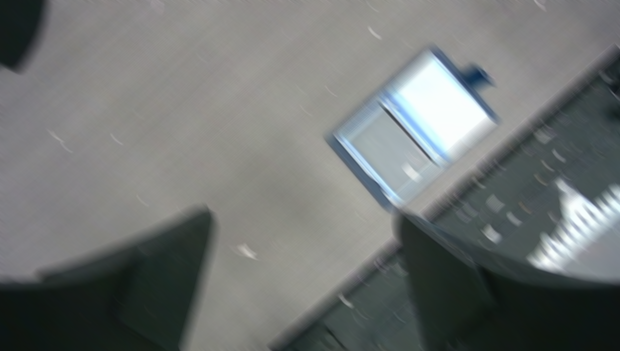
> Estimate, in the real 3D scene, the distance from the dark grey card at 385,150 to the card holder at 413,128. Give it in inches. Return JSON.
{"value_in": 1.5}
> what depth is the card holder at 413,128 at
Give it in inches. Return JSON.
{"value_in": 13.2}
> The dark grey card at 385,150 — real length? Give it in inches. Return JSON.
{"value_in": 3.3}
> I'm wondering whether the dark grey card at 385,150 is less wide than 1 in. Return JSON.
{"value": false}
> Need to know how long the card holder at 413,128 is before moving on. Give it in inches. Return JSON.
{"value_in": 6.7}
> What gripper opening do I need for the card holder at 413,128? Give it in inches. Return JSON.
{"value_in": 4.0}
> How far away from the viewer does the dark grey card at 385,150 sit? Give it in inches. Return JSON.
{"value_in": 13.2}
